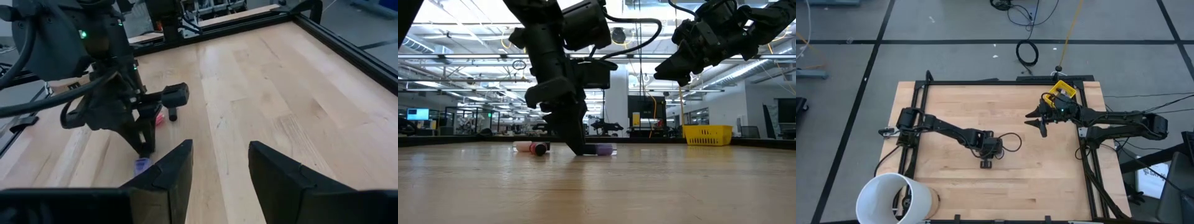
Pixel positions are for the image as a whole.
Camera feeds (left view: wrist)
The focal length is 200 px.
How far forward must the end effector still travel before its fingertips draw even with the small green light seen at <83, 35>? Approx. 0.109 metres.
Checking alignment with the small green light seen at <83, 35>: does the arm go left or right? Left!
